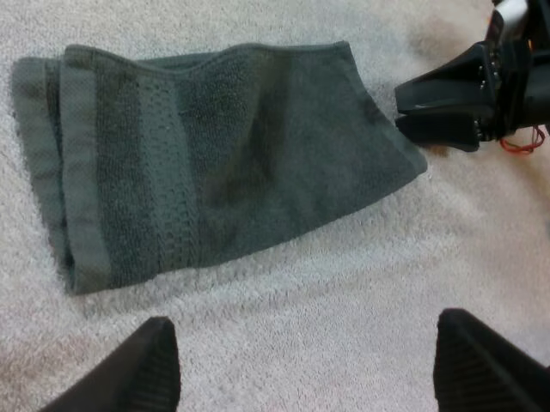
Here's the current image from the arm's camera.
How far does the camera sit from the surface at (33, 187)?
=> Around 10.7 in.
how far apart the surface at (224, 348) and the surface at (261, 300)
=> approx 1.5 in
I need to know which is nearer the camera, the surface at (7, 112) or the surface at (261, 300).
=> The surface at (7, 112) sits closer.
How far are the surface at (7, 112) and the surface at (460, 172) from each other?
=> Looks like 14.8 in.
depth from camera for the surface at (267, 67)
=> Estimated at 14.4 in.
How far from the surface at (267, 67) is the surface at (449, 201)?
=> That's roughly 8.3 in.
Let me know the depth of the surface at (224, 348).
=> Approximately 12.0 in.
